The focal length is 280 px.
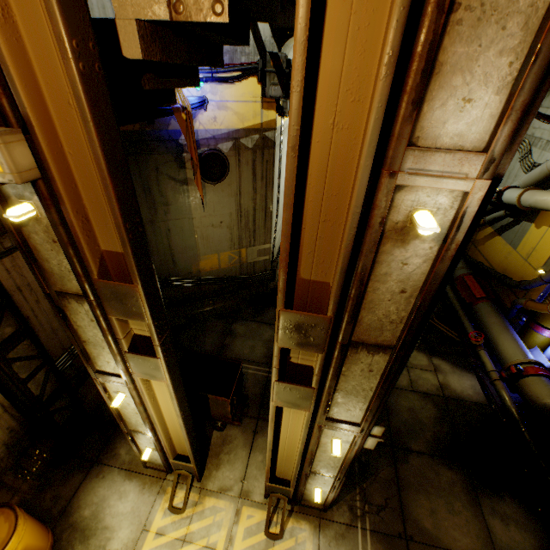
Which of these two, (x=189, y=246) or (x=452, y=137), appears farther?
(x=189, y=246)

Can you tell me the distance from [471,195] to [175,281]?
25.1 feet

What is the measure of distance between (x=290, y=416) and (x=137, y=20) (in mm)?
4305

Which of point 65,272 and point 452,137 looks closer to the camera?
point 452,137

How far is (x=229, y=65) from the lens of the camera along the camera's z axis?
5.82 meters

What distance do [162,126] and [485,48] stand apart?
6128mm

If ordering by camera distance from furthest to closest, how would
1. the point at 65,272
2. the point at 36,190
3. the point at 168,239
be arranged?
the point at 168,239 → the point at 65,272 → the point at 36,190

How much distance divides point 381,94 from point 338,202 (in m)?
0.67

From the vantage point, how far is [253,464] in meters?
5.60

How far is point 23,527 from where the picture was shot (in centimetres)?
391

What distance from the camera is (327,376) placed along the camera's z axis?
282 cm

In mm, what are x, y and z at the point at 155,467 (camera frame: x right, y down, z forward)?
(-2330, 3776, 5383)

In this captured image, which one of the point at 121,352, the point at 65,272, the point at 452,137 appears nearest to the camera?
the point at 452,137

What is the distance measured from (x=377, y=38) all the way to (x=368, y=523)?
6778 mm

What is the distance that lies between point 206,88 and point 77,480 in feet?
27.1

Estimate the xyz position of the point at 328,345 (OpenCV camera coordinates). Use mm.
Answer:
(513, 678, 2629)

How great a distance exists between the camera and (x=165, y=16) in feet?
6.68

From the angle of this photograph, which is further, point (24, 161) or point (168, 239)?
point (168, 239)

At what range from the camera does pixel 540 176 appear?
7.92m

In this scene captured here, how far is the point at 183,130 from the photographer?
16.8 feet

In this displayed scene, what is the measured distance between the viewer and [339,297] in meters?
2.17

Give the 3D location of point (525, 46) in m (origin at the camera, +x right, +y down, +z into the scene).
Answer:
(1.14, -1.04, 1.26)

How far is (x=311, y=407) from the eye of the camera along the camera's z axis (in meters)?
3.13
